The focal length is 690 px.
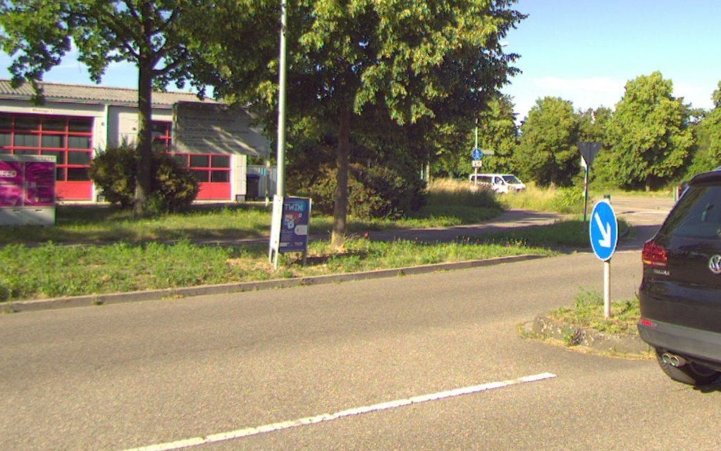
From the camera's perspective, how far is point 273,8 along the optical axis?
42.1ft

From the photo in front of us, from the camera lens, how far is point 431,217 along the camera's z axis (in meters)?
23.0

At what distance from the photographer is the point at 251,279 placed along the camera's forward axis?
35.3 ft

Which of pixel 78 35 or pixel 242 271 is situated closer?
pixel 242 271

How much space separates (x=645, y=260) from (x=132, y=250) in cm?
887

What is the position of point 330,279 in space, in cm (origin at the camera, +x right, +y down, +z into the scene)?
(-44, 80, 1096)

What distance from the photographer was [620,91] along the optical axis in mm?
77046

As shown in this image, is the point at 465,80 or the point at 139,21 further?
the point at 139,21

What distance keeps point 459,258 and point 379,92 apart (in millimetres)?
3485

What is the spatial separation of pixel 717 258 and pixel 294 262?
8257mm

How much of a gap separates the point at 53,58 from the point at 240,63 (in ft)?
38.0

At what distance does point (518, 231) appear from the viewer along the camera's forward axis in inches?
750

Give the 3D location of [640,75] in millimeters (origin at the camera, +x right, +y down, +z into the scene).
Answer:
(28603, -14673, 68146)

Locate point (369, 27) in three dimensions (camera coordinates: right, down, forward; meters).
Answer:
(0.17, -3.43, 12.28)

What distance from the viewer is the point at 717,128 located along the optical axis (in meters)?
59.5

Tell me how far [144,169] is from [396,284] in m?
11.6

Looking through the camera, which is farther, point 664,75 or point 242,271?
point 664,75

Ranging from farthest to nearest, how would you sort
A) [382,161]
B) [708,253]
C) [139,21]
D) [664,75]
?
[664,75] → [382,161] → [139,21] → [708,253]

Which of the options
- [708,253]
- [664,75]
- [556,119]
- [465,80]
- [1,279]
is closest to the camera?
[708,253]

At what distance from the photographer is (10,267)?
34.3 feet

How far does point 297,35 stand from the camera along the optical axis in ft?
39.3

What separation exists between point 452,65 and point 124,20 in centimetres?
1080

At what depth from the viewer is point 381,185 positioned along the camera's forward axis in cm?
2203
